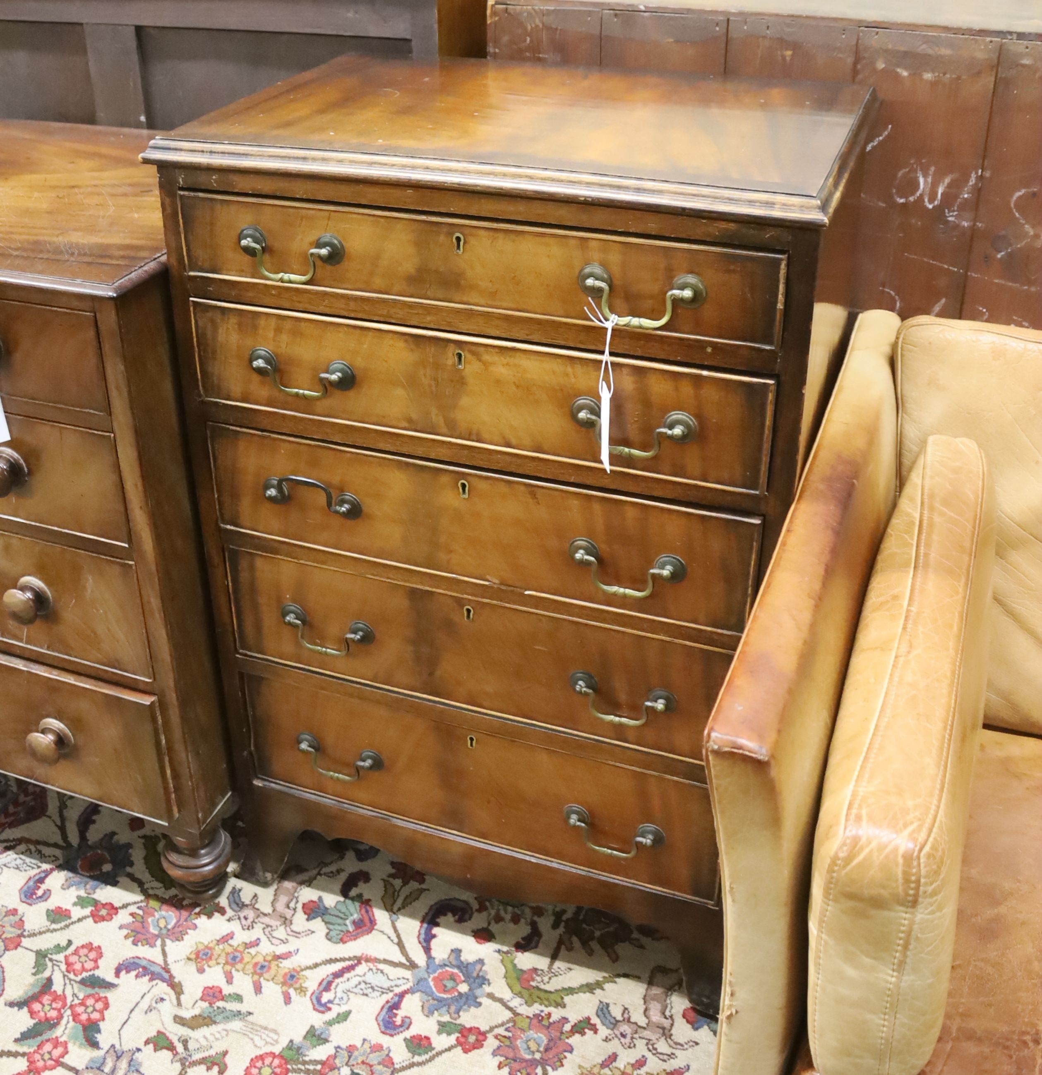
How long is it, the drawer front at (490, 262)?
0.54 meters

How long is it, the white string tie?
0.16 meters

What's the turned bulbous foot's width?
0.09 meters

